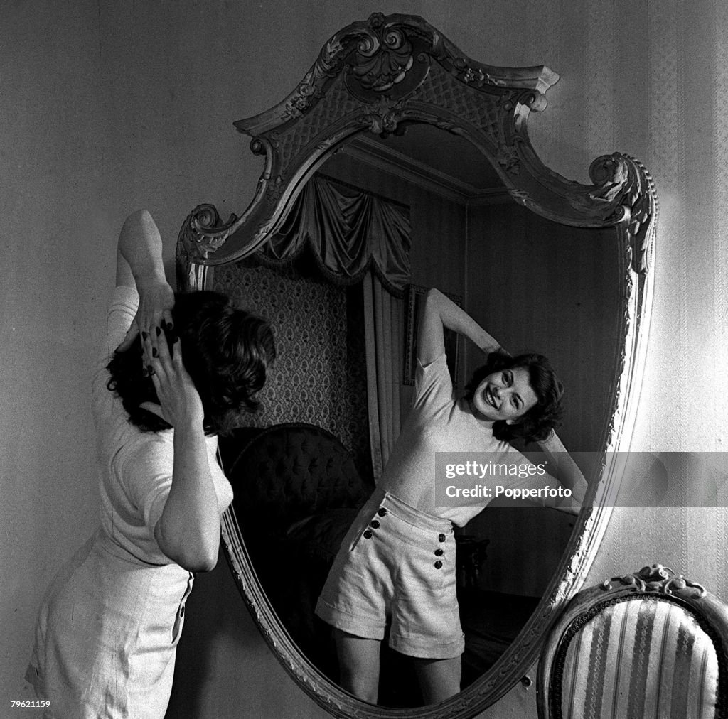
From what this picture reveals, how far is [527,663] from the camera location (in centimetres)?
165

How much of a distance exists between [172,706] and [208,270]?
1.11 meters

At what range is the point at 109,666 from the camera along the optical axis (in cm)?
179

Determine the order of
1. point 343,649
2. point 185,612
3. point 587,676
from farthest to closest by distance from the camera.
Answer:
point 185,612
point 343,649
point 587,676

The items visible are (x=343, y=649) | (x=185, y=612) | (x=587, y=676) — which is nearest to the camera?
(x=587, y=676)

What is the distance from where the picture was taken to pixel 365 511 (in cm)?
181

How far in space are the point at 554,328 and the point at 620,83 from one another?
0.50 m

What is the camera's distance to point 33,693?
7.28 ft

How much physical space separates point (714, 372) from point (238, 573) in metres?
1.15

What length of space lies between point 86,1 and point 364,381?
1.43m

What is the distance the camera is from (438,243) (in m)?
1.76

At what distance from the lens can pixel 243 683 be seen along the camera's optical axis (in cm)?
210

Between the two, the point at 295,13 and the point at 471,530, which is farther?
the point at 295,13

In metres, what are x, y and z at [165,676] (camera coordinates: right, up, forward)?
(-0.43, -0.69, 1.89)

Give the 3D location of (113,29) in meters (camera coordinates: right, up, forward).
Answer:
(-0.70, 0.92, 2.44)

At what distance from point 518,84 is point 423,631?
1092 mm

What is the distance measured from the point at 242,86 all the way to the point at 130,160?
400 millimetres

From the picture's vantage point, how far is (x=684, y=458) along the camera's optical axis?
1.58 meters

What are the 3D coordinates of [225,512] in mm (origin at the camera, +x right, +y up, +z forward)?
(-329, -364, 2066)

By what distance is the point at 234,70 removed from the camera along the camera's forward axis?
7.29 ft

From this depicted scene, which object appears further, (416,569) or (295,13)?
(295,13)

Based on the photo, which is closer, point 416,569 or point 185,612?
point 416,569

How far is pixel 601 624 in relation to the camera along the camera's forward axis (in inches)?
59.8
